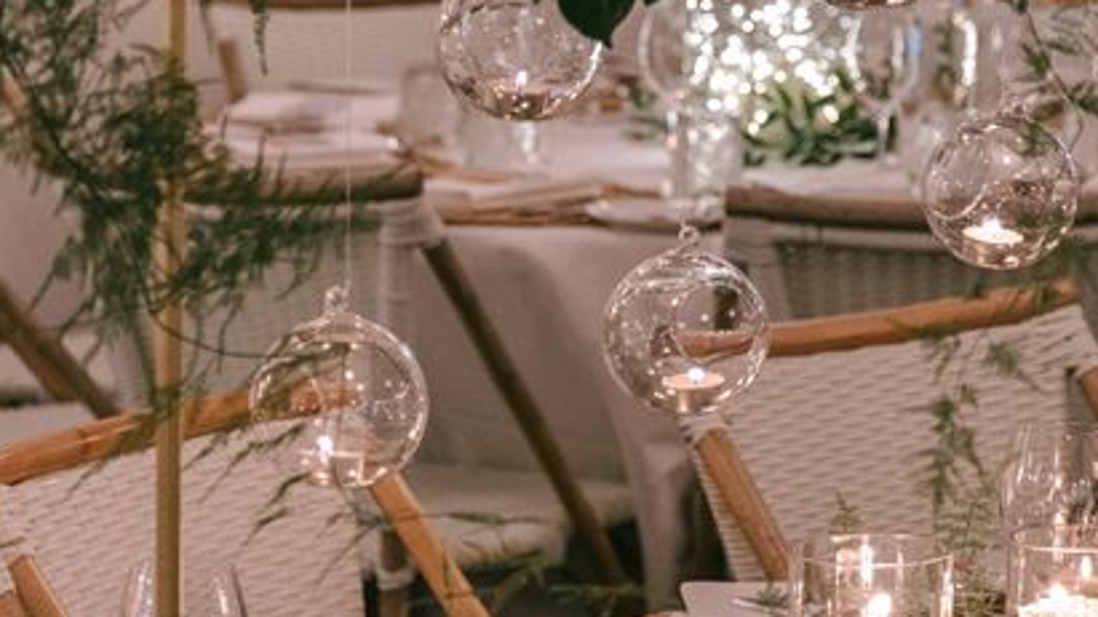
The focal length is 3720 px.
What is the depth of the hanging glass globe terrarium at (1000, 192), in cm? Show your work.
Edge pixels: (919, 186), (1081, 186)
Physical size ≈ 10.3 cm
Size in pixels = 1081 - 919 = 162 px
Distance = focal length × physical size / size in pixels = 3720 × 10.3 / 162 = 236.5 cm
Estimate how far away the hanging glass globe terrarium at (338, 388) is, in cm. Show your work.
Edge pixels: (281, 338), (409, 463)
Physical size ≈ 10.8 cm
Size in pixels = √((409 - 281)² + (463 - 338)²) = 179 px
Distance = focal length × physical size / size in pixels = 3720 × 10.8 / 179 = 224.4 cm
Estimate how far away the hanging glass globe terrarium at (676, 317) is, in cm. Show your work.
Edge pixels: (745, 271), (627, 391)
Physical size ≈ 11.1 cm
Size in pixels = √((745 - 627)² + (391 - 271)²) = 168 px
Distance = focal length × physical size / size in pixels = 3720 × 11.1 / 168 = 245.8 cm
